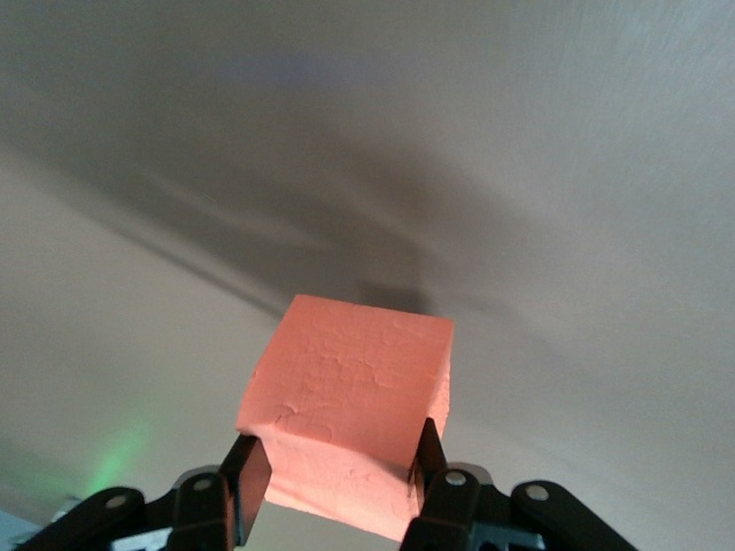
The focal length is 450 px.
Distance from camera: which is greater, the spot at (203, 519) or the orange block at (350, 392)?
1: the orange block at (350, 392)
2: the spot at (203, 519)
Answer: 1
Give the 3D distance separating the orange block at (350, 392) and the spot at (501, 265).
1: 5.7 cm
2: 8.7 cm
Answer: 2
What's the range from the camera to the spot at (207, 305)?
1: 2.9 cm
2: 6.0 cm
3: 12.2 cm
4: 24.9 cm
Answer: 4
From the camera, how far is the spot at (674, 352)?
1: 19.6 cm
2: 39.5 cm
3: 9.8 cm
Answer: 1
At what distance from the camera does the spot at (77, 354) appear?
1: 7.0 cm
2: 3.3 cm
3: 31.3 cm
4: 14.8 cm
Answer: 3
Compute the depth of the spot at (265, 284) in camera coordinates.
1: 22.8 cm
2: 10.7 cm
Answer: 1
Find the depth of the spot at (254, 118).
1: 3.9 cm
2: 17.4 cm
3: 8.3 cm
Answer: 2
